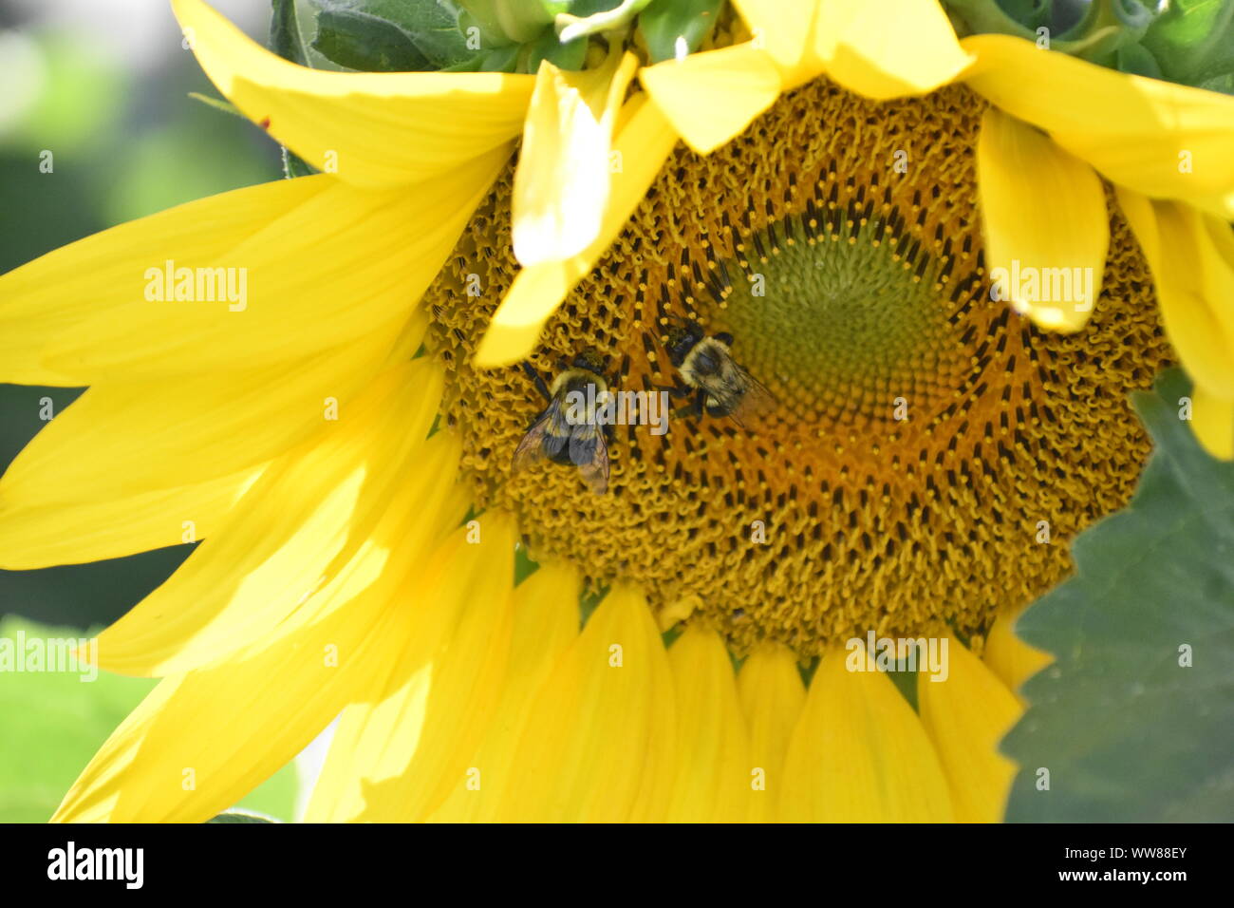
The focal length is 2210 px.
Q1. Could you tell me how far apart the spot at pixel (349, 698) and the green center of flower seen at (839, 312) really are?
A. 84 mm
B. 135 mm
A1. A

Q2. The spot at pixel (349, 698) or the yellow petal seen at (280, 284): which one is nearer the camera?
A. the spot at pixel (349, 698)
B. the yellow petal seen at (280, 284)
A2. B

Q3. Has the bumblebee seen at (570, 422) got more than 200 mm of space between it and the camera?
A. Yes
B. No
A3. A

